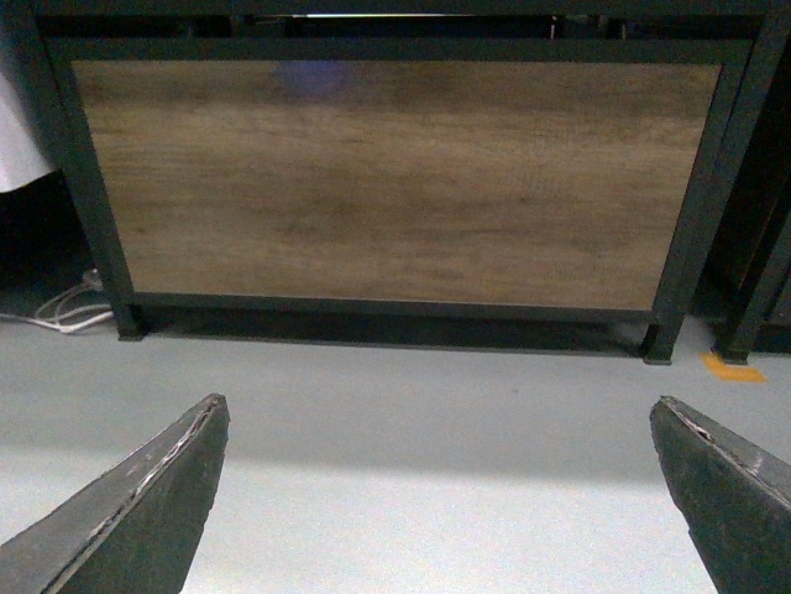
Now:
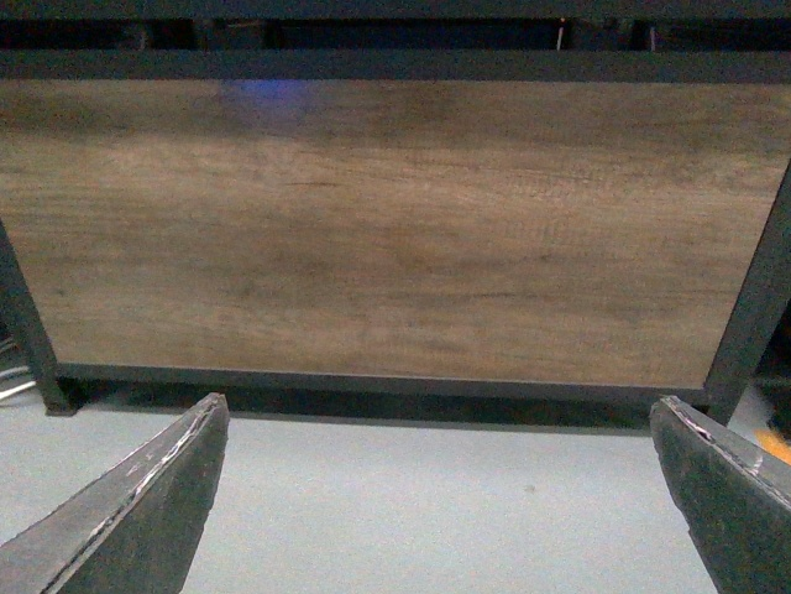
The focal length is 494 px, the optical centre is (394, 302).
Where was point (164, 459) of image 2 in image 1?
on the gripper
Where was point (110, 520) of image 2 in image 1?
on the gripper
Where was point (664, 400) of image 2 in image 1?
on the gripper
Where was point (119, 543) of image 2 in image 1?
on the gripper
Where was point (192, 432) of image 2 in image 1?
on the gripper
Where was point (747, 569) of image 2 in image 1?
on the gripper
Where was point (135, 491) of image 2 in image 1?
on the gripper
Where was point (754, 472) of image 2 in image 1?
on the gripper
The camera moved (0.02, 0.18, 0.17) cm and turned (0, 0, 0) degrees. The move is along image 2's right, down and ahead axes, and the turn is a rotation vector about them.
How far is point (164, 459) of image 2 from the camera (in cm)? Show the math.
In image 1: it moves with the camera, so can't triangulate
Depth by eye ≈ 7.8 cm
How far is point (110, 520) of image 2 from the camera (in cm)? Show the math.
In image 1: it moves with the camera, so can't triangulate
Depth by eye ≈ 6.6 cm
